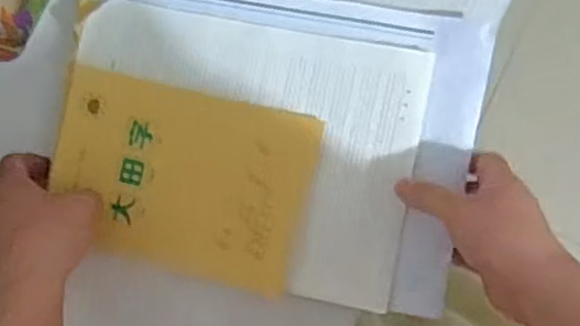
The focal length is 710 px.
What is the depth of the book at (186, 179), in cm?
50.8
